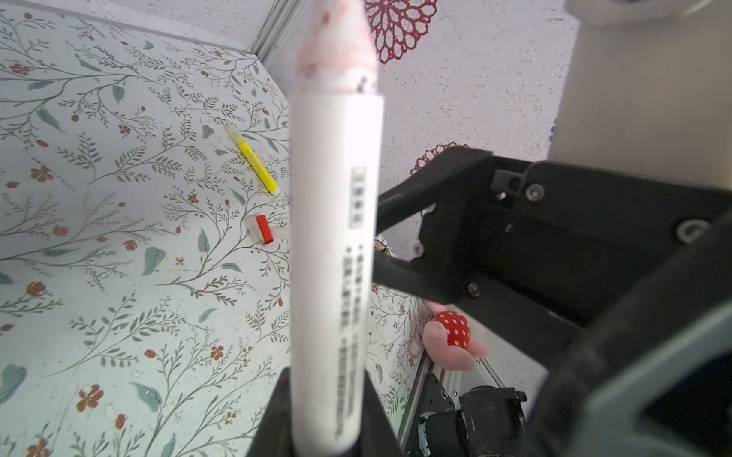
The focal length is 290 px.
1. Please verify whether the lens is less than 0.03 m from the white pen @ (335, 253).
no
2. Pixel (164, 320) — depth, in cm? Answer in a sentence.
From the viewpoint of this photo, pixel (164, 320) is 26.3 cm away.
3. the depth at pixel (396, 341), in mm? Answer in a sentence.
Pixel (396, 341) appears at a camera distance of 521 mm.
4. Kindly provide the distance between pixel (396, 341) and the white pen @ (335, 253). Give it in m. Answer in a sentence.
The real-world distance between pixel (396, 341) and the white pen @ (335, 253) is approximately 0.507 m.
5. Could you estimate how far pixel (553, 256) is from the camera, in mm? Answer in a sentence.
The depth of pixel (553, 256) is 122 mm.
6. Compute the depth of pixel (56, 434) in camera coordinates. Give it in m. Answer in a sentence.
The distance between the lens and pixel (56, 434) is 0.180 m.
